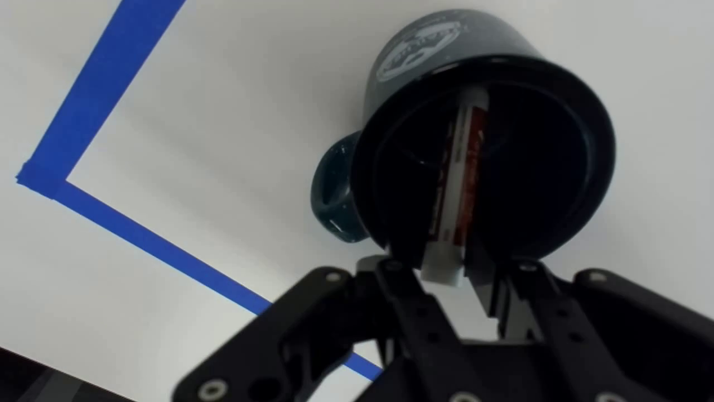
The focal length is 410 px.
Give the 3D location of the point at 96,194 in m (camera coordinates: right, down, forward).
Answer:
(-0.187, -0.006, 0.291)

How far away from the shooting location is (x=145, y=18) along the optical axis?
21.7cm

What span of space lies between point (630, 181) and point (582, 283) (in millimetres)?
185

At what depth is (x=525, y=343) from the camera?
9.7 cm

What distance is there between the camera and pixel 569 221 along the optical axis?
165 mm

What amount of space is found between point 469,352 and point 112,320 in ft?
1.29

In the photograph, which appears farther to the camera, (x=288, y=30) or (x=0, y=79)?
(x=0, y=79)

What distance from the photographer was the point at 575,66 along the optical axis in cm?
22.1

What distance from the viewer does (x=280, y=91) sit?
0.24 meters

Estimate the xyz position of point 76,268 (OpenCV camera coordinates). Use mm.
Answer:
(-235, 55, 340)

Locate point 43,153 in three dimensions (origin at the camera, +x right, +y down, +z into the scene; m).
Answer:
(-0.210, -0.032, 0.272)

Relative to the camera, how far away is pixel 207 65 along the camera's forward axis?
23.1 cm

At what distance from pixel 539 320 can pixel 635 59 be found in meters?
0.19

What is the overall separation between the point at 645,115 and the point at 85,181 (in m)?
0.36

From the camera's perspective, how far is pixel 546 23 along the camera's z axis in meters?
0.21

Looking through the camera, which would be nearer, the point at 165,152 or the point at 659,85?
the point at 659,85

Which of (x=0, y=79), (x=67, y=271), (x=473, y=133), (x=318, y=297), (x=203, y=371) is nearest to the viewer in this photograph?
(x=203, y=371)

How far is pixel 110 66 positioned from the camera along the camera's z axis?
0.23 metres

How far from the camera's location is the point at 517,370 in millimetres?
88

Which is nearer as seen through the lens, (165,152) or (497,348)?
(497,348)

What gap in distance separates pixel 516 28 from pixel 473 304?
221 mm

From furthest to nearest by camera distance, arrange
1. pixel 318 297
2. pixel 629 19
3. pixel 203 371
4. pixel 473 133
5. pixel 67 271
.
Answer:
1. pixel 67 271
2. pixel 629 19
3. pixel 473 133
4. pixel 318 297
5. pixel 203 371

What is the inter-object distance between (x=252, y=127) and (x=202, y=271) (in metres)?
0.14
